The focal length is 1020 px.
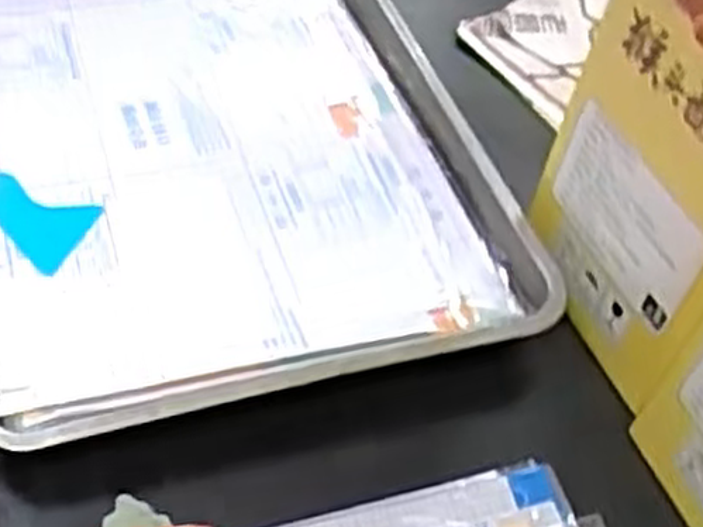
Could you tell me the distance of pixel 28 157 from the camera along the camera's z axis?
0.733 meters

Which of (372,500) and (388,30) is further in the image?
(388,30)

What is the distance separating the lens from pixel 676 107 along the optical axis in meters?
0.578

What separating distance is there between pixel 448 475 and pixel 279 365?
4.90 inches

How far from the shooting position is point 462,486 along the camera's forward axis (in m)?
0.639

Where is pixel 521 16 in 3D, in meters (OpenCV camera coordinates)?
(0.137, -0.205, 0.885)

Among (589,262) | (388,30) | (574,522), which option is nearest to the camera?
(574,522)

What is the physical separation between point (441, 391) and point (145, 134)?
0.291 metres

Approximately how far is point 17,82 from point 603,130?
17.30 inches

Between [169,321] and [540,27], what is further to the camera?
[540,27]

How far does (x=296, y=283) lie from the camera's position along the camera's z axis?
696 mm

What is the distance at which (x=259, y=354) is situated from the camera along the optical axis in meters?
0.643

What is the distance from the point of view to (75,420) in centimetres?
59.8

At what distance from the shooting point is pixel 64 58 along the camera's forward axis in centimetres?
81.4

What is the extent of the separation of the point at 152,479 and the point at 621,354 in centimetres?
30.5

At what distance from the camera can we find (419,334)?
0.672 metres

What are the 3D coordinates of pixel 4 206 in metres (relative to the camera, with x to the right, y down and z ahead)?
(-0.250, -0.042, 0.709)

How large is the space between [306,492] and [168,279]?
16.6 centimetres

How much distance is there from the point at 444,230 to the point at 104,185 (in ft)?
0.805

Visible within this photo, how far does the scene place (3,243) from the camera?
0.680 metres

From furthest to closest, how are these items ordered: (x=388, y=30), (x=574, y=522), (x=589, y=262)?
(x=388, y=30) > (x=589, y=262) > (x=574, y=522)

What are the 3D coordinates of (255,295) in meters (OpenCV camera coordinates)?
(-0.063, 0.021, 0.665)

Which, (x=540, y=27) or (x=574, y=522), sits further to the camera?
(x=540, y=27)
